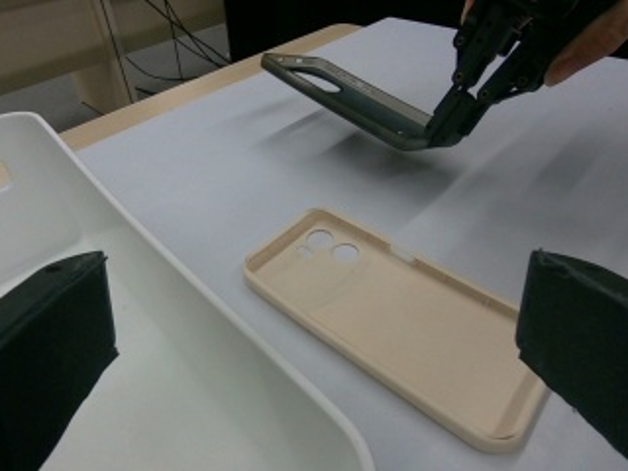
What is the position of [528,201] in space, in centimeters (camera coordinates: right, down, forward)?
(15.7, -2.5, 32.6)

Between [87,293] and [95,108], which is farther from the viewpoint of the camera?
[95,108]

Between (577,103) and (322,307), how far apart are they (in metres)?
0.358

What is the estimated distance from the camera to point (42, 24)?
133.8 cm

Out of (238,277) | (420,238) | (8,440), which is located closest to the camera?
(8,440)

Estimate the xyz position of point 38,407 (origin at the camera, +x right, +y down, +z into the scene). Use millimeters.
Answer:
(-44, 28, 64)

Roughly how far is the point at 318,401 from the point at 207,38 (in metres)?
2.084

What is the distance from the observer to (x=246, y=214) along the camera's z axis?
31.5 centimetres

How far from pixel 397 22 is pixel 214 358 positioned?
61.0 cm

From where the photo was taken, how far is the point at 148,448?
188 millimetres

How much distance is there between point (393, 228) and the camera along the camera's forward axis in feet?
0.994

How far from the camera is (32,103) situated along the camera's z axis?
2019 millimetres

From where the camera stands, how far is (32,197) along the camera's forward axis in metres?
0.260

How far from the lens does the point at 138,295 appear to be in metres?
0.241

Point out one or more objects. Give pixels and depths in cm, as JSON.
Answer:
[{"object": "beige case", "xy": [399, 328], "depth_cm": 23.9}, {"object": "white bin", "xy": [159, 265], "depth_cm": 16.1}]

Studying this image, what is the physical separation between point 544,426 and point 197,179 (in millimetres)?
285

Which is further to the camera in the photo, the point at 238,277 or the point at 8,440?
the point at 238,277

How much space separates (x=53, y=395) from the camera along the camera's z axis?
0.069 m
